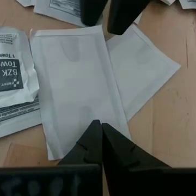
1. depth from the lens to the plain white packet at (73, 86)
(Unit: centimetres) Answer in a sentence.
The camera is separated from the plain white packet at (73, 86) by 11.5 centimetres.
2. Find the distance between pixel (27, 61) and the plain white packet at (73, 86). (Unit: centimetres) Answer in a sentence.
The plain white packet at (73, 86) lies at a distance from pixel (27, 61) of about 3.3 centimetres.
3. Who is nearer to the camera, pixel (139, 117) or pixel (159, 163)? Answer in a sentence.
Out of pixel (139, 117) and pixel (159, 163), closest to the camera is pixel (159, 163).
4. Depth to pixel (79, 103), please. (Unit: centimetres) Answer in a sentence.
Relative to the camera, pixel (79, 103) sits at a depth of 11.4 centimetres.
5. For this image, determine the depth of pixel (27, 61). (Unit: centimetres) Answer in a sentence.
From the look of it, pixel (27, 61) is 10.4 centimetres from the camera.
